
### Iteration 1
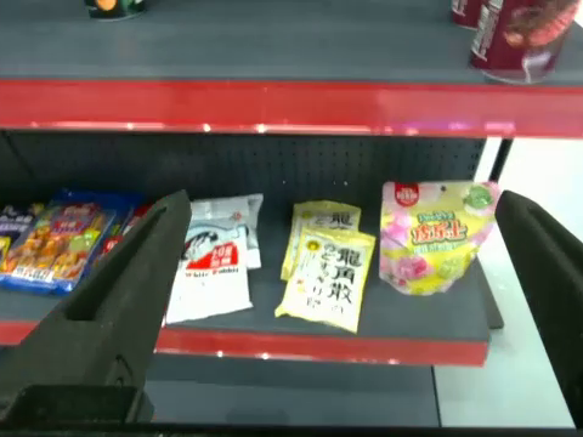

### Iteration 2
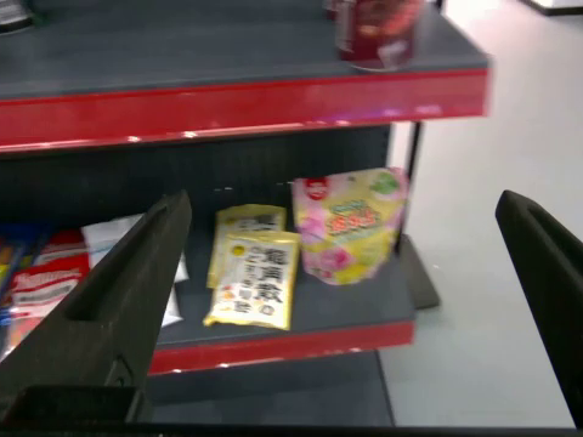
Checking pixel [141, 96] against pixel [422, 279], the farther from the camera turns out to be pixel [422, 279].
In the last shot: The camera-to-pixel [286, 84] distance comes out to 32 cm.
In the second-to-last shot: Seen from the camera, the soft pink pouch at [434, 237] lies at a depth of 59 cm.
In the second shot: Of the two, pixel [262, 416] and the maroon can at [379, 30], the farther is pixel [262, 416].
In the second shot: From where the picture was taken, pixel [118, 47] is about 39 cm away.
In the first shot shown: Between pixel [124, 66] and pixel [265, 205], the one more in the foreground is pixel [124, 66].
